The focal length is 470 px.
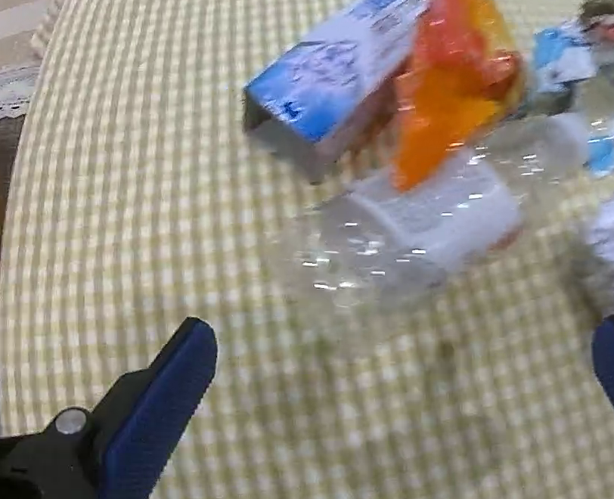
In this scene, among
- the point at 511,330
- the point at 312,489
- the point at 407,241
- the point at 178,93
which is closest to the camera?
the point at 407,241

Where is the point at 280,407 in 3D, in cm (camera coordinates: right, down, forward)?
(-1.3, 6.6, 18.6)

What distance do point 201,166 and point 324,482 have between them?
0.156 metres

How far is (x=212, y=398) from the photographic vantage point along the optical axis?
18.8cm

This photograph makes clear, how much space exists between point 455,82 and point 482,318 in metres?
0.105

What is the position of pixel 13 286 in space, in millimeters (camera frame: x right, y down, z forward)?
(-152, 23, 204)

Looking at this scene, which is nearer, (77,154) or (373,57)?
(373,57)

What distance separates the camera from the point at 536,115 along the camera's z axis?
20.0 cm

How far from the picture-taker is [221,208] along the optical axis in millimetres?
218

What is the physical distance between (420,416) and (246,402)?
72 mm

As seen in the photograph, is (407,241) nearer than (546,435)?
Yes

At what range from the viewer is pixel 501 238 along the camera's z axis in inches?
6.33

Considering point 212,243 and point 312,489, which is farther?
point 212,243

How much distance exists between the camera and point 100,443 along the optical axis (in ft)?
0.248

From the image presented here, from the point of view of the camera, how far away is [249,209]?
21.8cm

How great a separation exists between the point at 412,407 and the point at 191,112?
18.2cm

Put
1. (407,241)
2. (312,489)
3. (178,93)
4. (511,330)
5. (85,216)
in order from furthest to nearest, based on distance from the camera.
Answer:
1. (178,93)
2. (85,216)
3. (511,330)
4. (312,489)
5. (407,241)

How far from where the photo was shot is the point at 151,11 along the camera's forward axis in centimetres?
27.1

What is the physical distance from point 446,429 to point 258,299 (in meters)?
0.097

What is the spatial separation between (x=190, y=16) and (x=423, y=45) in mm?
192

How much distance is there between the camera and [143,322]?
0.199m

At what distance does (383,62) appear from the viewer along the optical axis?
0.204 metres

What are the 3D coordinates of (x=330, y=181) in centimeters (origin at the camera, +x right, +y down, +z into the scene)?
(1.1, -3.2, 22.1)
